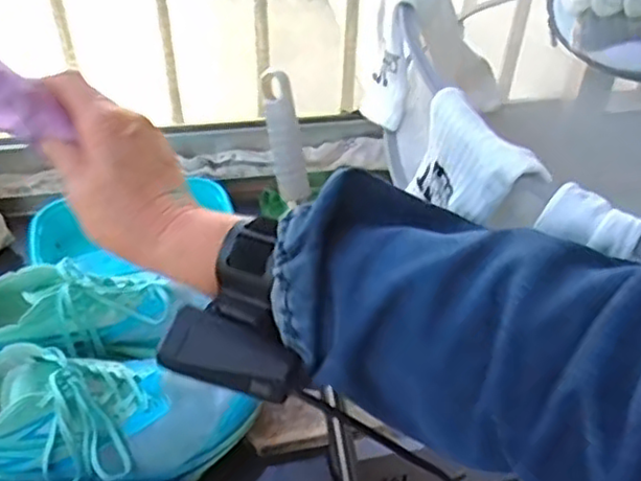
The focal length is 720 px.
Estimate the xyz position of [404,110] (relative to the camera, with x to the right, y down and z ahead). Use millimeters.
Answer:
(64, -100, 547)

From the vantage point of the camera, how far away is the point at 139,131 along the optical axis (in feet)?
1.405

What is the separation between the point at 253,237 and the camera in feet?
1.237

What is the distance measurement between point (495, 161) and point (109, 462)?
402 millimetres

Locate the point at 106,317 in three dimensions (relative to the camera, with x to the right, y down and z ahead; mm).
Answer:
(-191, 68, 656)

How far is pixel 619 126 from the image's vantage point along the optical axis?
856 millimetres

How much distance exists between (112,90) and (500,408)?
0.814 m

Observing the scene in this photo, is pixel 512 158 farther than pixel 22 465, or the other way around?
pixel 22 465

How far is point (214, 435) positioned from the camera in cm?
62.3

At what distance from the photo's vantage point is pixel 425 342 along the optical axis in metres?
0.318

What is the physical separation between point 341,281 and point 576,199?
0.125 m

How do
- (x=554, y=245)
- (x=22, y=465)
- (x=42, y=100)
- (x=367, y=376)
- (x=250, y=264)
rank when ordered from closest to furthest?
(x=554, y=245)
(x=367, y=376)
(x=250, y=264)
(x=42, y=100)
(x=22, y=465)

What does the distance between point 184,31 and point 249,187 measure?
0.785 ft

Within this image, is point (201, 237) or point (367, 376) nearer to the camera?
point (367, 376)

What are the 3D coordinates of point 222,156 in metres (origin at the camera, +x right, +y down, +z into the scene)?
(-0.122, -0.105, 0.900)

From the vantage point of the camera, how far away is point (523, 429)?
295mm

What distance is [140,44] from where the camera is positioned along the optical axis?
94.4 centimetres

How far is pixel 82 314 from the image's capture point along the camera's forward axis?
0.642 meters

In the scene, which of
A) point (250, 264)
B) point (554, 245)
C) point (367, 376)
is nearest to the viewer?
point (554, 245)

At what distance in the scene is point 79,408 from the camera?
0.581m

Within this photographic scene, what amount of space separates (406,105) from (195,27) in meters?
0.507

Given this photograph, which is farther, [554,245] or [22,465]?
[22,465]

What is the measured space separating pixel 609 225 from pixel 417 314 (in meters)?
0.106
